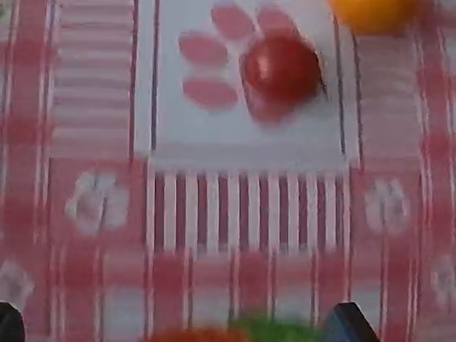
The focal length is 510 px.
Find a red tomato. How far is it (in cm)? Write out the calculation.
Position in the image: (279, 68)
Edge pixels: (260, 39), (303, 103)
Apparent size = √((303 - 260)² + (103 - 39)²) = 77 px
Actual size ≈ 2.5 cm
Depth = focal length × actual size / apparent size = 510 × 2.5 / 77 = 16.6 cm
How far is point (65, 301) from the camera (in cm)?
15.6
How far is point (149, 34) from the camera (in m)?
0.17
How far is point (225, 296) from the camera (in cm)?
16.2
